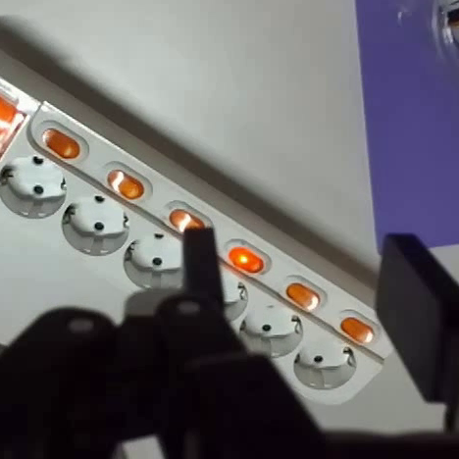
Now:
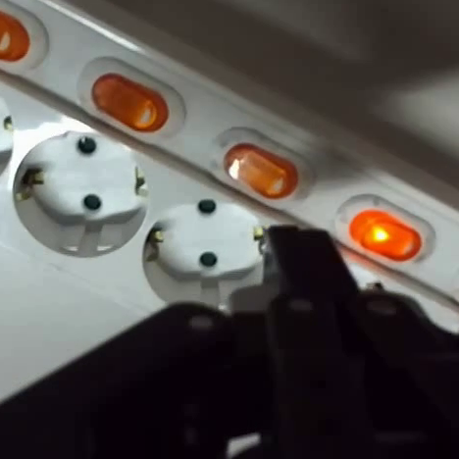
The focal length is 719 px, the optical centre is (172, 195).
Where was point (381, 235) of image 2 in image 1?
[243, 259]
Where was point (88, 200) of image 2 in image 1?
[97, 225]
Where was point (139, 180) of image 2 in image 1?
[125, 218]
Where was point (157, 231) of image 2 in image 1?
[132, 245]
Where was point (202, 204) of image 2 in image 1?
[156, 235]
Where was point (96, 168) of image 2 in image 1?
[103, 209]
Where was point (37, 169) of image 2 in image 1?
[72, 206]
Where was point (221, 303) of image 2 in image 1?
[161, 285]
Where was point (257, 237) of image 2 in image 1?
[183, 253]
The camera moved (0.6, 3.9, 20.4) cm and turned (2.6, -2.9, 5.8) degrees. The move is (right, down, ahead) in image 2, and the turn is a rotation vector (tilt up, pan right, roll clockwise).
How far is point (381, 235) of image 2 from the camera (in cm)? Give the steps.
Same point in image 1: (243, 259)
Lens distortion: small
With the camera's turn undone = (243, 259) rotated by (-2.6, 2.9, -5.8) degrees = (288, 283)
Parallax in x = 288 - 381 = -93 px
Pixels from centre = 288 - 172 = 116 px
Depth = (focal length × move right - pixels from centre × move ahead) / parallax = (719 × 0.6 - 116 × 20.4) / (-93) = (431.4 - 2366.4) / (-93) = -1935 / (-93) = 20.8 cm
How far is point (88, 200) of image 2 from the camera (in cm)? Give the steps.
Same point in image 1: (97, 225)
Lens distortion: small
With the camera's turn undone = (97, 225) rotated by (-2.6, 2.9, -5.8) degrees = (138, 263)
Parallax in y = 263 - 200 = 63 px
Pixels from centre = 263 - 195 = 68 px
Depth = (focal length × move down - pixels from centre × move ahead) / parallax = (719 × 3.9 - 68 × 20.4) / 63 = (2804.1 - 1387.2) / 63 = 1416.9 / 63 = 22.5 cm
